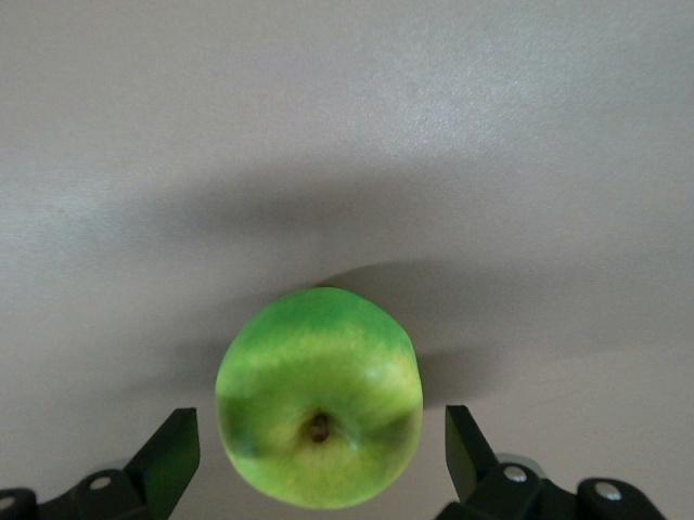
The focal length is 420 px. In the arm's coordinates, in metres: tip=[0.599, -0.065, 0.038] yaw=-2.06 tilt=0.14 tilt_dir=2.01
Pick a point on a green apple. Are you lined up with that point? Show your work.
Green apple: pixel (319, 385)
Going straight down, the gripper lands at: (321, 414)
Gap right in the picture ~ 0.003 m
Gap up in the picture ~ 0.023 m
Picture right, in the arm's axes = (cos(yaw), sin(yaw)) = (cos(-2.06), sin(-2.06)) = (-0.470, -0.883)
Picture up, in the arm's axes = (-sin(yaw), cos(yaw)) = (0.883, -0.470)
Move = gap right * picture right + gap up * picture up = 0.003 * (-0.470, -0.883) + 0.023 * (0.883, -0.470) = (0.019, -0.013) m
Goal = tip + move = (0.599, -0.065) + (0.019, -0.013) = (0.618, -0.078) m
Length of the move = sqrt(0.019**2 + (-0.013)**2) = 0.023 m
Lined up (within 0.02 m)? 0.023 >= 0.02, so no
